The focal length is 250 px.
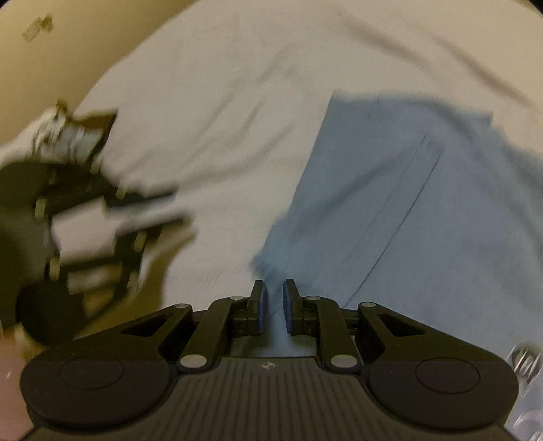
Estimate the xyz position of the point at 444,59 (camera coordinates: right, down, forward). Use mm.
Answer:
(189, -184, 176)

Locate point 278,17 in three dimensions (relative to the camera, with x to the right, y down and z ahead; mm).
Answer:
(14, -318, 280)

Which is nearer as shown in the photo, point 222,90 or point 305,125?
point 305,125

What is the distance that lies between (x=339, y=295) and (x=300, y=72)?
0.21 meters

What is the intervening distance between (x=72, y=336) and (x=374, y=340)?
0.518 ft

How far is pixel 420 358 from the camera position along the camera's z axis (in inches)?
2.00

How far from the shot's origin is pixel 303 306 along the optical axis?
100 millimetres

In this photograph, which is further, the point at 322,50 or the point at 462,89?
the point at 322,50

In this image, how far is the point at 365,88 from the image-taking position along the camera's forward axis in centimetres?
19.0

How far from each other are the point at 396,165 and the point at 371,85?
91mm

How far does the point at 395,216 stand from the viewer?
0.15 metres

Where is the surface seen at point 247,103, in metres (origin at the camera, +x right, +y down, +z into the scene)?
(-0.021, -0.122, 0.224)

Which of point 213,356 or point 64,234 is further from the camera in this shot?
point 64,234

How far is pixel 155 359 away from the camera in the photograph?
0.179 feet

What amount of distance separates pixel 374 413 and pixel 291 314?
5.9 cm

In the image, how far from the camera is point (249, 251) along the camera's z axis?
0.17 metres

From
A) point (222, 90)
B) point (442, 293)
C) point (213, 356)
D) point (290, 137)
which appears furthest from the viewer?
point (222, 90)

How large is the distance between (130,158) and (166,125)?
0.189 feet

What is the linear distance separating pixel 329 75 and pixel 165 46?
1.330 feet

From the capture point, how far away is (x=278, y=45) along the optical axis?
0.25m

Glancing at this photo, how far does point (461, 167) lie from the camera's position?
5.48 inches

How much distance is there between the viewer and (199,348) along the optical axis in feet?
0.20

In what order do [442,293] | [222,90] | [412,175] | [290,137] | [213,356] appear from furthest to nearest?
[222,90]
[290,137]
[412,175]
[442,293]
[213,356]
